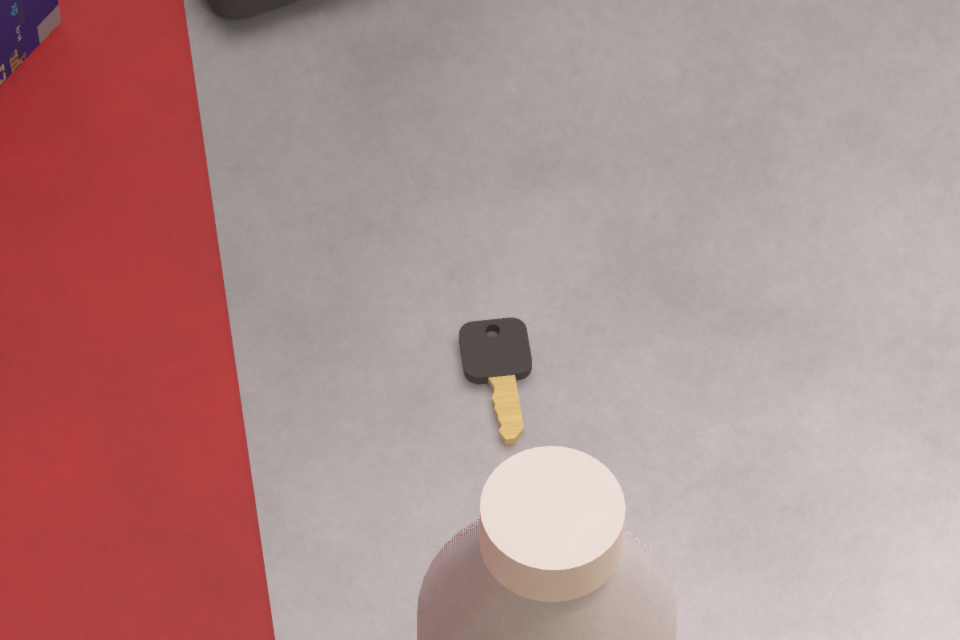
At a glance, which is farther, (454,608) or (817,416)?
(817,416)

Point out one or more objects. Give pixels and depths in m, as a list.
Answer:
- key (498,366): 0.856 m

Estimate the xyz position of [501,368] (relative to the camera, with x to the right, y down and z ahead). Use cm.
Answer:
(0.6, 1.3, 85.6)

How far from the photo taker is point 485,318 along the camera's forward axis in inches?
34.22

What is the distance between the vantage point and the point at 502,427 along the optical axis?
2.775 ft

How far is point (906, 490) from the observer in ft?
2.753

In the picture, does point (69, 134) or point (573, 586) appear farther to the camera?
point (69, 134)

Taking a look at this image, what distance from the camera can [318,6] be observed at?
932 millimetres

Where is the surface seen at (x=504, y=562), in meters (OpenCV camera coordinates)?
(0.005, 0.050, 0.663)

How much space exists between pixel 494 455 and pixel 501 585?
17.1 centimetres

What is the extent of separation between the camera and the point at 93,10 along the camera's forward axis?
0.931 metres

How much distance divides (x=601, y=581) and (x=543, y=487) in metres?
0.023

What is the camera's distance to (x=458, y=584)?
2.255 ft

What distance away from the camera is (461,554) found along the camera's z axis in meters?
0.691

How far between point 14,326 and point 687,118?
0.197 meters

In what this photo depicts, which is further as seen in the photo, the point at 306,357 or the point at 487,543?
the point at 306,357

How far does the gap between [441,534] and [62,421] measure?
10.6 cm

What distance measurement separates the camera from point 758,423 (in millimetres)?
851
